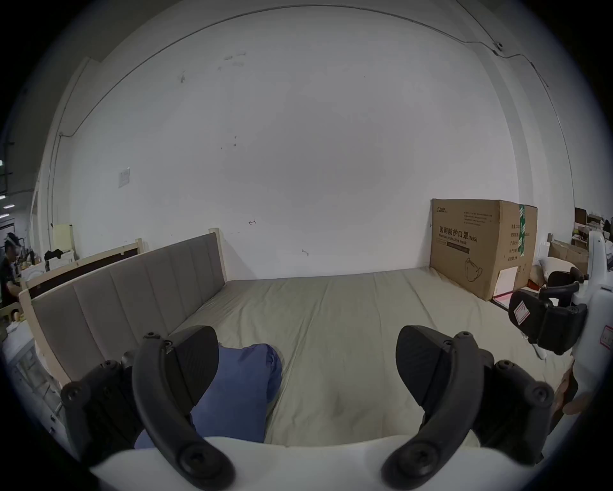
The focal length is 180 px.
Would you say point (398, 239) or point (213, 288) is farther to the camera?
point (398, 239)

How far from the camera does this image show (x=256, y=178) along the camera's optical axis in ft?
3.593

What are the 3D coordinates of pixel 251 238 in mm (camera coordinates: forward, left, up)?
(1177, 368, 54)

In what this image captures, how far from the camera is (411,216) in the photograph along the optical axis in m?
1.104

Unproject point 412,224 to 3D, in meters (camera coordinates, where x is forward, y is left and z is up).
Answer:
(1.114, -0.731, 0.153)

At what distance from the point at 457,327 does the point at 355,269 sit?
76.1cm

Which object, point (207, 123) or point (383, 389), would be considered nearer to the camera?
point (383, 389)

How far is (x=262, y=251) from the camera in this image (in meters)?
1.191

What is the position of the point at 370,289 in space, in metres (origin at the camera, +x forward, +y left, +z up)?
(0.931, -0.346, -0.232)

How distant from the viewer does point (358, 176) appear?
106.7 cm

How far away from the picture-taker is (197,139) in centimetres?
104.0

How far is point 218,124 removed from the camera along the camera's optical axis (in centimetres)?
101.5

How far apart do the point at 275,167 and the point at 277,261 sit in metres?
0.611

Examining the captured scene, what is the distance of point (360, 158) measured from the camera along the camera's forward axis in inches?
40.94

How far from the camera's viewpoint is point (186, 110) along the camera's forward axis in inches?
38.70

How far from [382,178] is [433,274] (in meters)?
0.713

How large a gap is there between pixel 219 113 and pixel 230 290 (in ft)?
4.142

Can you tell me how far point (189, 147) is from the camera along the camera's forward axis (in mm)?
1055

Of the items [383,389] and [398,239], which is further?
[398,239]

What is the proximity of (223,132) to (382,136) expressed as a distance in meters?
1.084

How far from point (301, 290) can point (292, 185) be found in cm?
63.7
